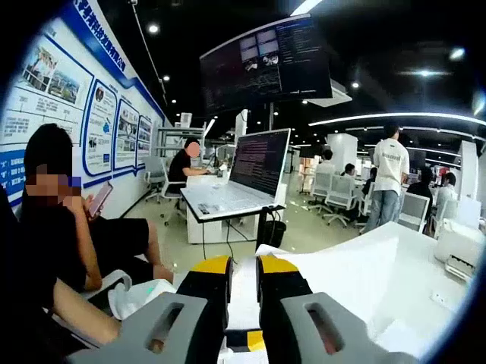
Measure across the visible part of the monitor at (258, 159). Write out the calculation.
True size ≈ 22.0 cm
Endpoints: (252, 188), (265, 132)
Size in the image = √((265 − 252)² + (188 − 132)²) = 57 px
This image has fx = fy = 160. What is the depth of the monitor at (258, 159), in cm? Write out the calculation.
Depth = focal length × true size ÷ size in the image = 160 × 22.0 ÷ 57 = 61.8 cm
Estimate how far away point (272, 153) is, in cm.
53.5
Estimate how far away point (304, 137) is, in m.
5.139
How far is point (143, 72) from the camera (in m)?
2.054
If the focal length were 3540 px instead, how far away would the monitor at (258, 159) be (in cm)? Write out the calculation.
Depth = focal length × true size ÷ size in the image = 3540 × 22.0 ÷ 57 = 1366.3 cm
